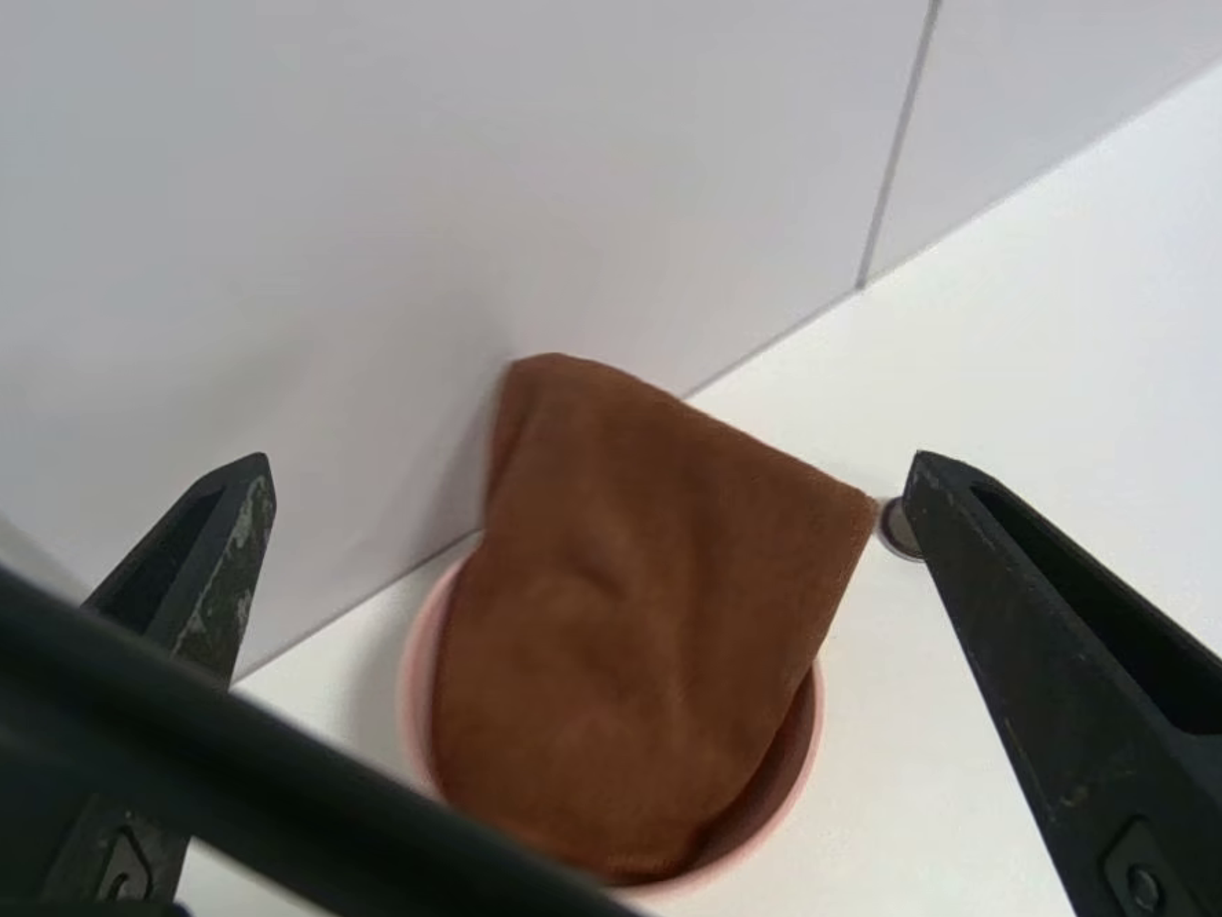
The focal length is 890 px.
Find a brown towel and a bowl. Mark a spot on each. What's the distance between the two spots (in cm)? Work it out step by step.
Brown towel: at (663, 559), depth ≈ 33.5 cm
Bowl: at (761, 807), depth ≈ 30.6 cm
Difference in the image plane ≈ 8.9 cm
Depth difference = 33.5 - 30.6 = 2.9 cm
Distance = sqrt(difference in the image plane^2 + depth difference^2) = sqrt(8.9^2 + 2.9^2) = 9.4 cm
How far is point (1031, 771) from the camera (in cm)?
9.5
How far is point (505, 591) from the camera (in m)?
0.34
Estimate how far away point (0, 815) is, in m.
0.07
